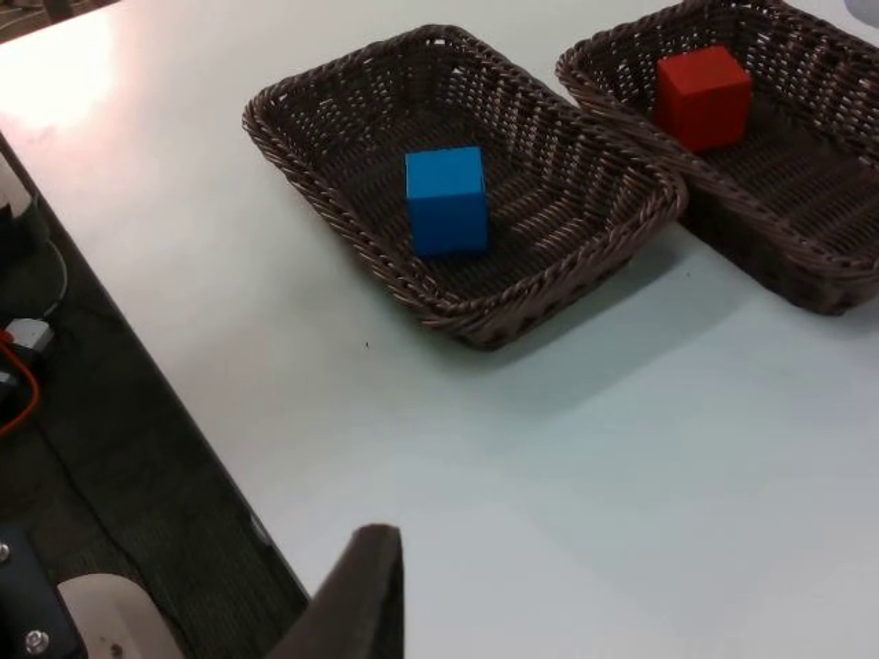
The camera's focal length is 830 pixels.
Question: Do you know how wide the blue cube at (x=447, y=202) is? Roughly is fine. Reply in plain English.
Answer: About 2 inches across.

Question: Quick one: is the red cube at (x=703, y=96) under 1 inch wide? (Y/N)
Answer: N.

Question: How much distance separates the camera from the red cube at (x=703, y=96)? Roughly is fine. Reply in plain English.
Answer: I'd estimate 22 inches.

